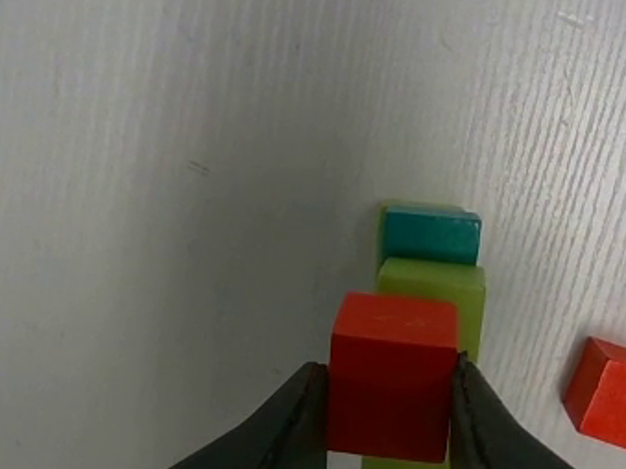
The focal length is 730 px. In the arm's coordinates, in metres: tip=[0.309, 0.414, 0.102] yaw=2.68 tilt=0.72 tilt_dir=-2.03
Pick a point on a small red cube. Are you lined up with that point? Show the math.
Small red cube: at (394, 344)
Going straight down, the gripper lands at: (390, 379)
Error right in the picture ≈ 0.001 m
Error up in the picture ≈ 0.009 m
Picture right, in the arm's axes = (cos(yaw), sin(yaw)) = (cos(2.68), sin(2.68)) = (-0.895, 0.445)
Picture up, in the arm's axes = (-sin(yaw), cos(yaw)) = (-0.445, -0.895)
Move = error right × picture right + error up × picture up = 0.001 × (-0.895, 0.445) + 0.009 × (-0.445, -0.895) = (-0.005, -0.008) m
New position = tip + move = (0.309, 0.414) + (-0.005, -0.008) = (0.304, 0.406) m
Length of the move = √((-0.005)² + (-0.008)²) = 0.009 m
Lined up (within 0.02 m)? 0.009 < 0.02, so yes
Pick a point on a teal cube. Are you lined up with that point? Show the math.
Teal cube: at (414, 231)
Going straight down, the gripper lands at: (390, 379)
Error right in the picture ≈ 0.005 m
Error up in the picture ≈ 0.027 m
Picture right, in the arm's axes = (cos(yaw), sin(yaw)) = (cos(2.68), sin(2.68)) = (-0.895, 0.445)
Picture up, in the arm's axes = (-sin(yaw), cos(yaw)) = (-0.445, -0.895)
Move = error right × picture right + error up × picture up = 0.005 × (-0.895, 0.445) + 0.027 × (-0.445, -0.895) = (-0.016, -0.022) m
New position = tip + move = (0.309, 0.414) + (-0.016, -0.022) = (0.293, 0.392) m
Length of the move = √((-0.016)² + (-0.022)²) = 0.027 m
Lined up (within 0.02 m)? 0.027 ≥ 0.02, so no
